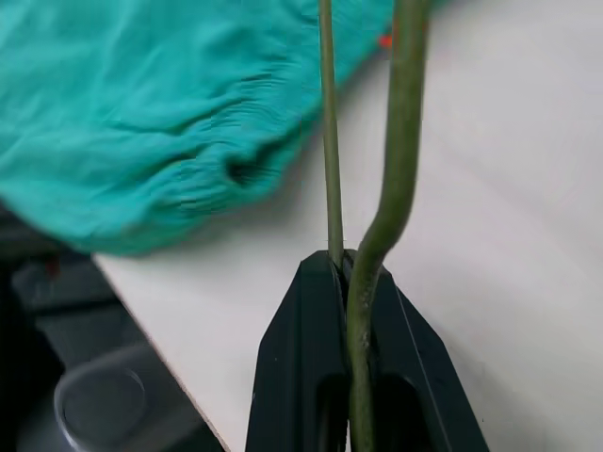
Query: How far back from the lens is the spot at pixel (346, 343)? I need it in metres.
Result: 0.063 metres
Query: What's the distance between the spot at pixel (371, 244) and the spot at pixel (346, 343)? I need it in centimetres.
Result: 1.8 centimetres
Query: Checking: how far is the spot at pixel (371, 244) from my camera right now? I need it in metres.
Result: 0.060 metres
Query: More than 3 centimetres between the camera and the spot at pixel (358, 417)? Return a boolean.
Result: true
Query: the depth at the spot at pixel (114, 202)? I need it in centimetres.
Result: 16.0 centimetres
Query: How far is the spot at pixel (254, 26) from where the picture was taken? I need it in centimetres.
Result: 17.6 centimetres
